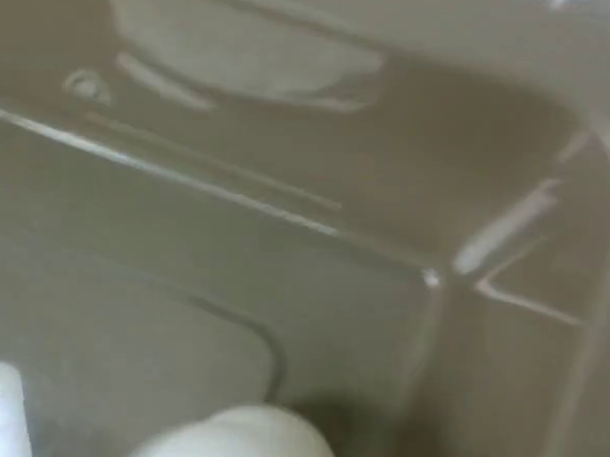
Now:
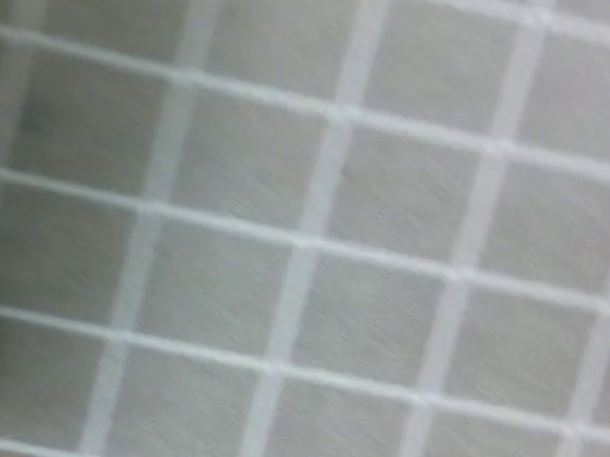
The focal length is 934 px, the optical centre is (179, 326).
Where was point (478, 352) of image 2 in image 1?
out of view
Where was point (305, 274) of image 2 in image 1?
out of view
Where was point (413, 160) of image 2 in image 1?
out of view
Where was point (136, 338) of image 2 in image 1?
out of view
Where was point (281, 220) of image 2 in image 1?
out of view
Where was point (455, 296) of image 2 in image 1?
out of view
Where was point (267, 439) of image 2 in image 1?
out of view
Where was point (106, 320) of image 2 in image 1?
out of view
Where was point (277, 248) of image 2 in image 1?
out of view
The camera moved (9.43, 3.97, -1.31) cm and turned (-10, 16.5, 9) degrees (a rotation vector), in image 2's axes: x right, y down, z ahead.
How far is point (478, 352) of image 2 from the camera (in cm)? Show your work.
Match in image 1: out of view, so can't triangulate
Depth ≈ 28.9 cm
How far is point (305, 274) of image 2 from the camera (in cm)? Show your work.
Match in image 1: out of view, so can't triangulate
Depth ≈ 28.3 cm
